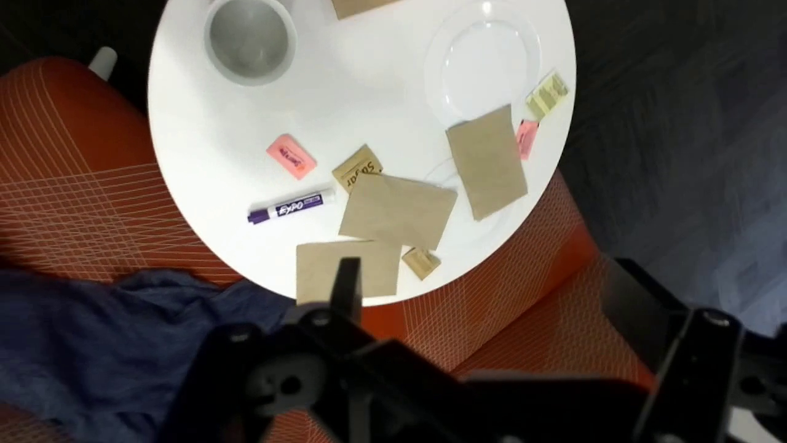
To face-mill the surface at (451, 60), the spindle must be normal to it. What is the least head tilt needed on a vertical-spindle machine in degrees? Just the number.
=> 1
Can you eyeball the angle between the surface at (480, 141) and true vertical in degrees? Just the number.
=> 90
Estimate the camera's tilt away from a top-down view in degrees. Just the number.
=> 34
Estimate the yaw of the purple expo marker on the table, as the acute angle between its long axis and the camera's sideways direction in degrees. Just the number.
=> 9
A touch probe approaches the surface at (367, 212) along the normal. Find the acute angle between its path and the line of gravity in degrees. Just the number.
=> 0
